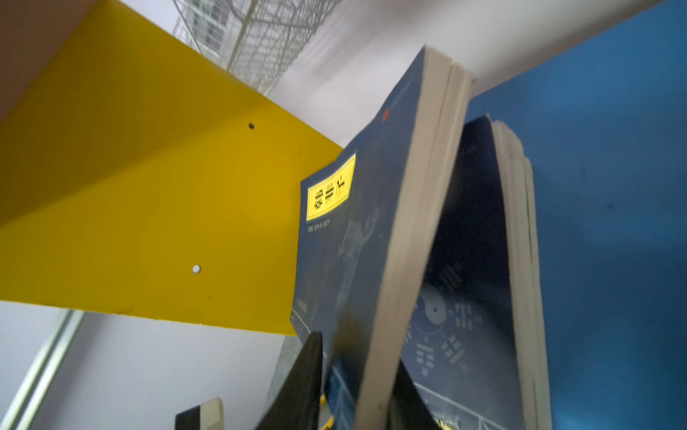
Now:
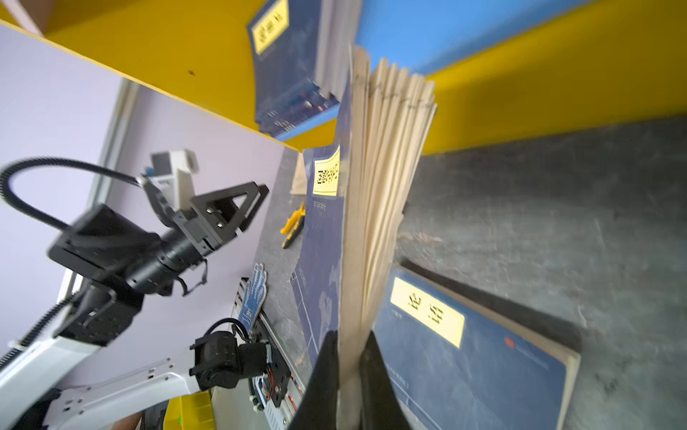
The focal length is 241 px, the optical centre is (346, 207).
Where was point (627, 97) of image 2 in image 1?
out of view
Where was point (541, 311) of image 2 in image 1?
out of view
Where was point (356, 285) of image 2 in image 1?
moved
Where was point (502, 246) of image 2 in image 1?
out of view
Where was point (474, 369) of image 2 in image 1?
out of view
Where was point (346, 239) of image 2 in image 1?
moved
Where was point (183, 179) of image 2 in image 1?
out of view
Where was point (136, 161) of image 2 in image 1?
hidden
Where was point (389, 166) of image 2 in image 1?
moved
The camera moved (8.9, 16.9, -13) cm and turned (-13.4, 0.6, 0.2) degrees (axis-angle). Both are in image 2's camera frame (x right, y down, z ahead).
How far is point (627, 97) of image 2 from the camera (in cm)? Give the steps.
Same point in image 1: out of view, so can't triangulate
Depth by eye ≈ 17.5 cm
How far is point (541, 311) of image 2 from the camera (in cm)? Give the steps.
Same point in image 1: out of view, so can't triangulate
Depth by eye ≈ 20.5 cm
